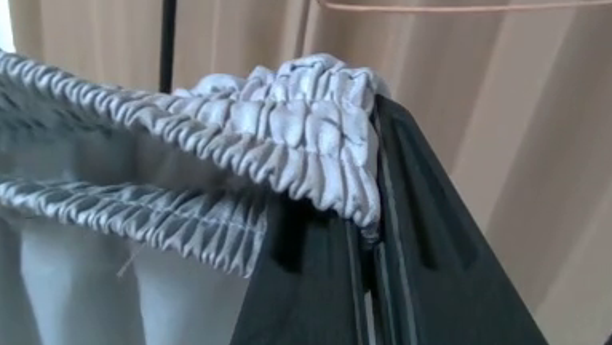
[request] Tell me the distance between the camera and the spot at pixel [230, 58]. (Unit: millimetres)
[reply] 1012 millimetres.
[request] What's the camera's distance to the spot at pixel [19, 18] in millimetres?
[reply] 1826 millimetres.
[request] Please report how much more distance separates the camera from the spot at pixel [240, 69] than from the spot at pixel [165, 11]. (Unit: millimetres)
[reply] 208 millimetres.
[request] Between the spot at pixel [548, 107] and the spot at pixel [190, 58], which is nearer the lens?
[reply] The spot at pixel [548, 107].
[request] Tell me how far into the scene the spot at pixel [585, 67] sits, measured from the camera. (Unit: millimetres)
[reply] 558 millimetres.
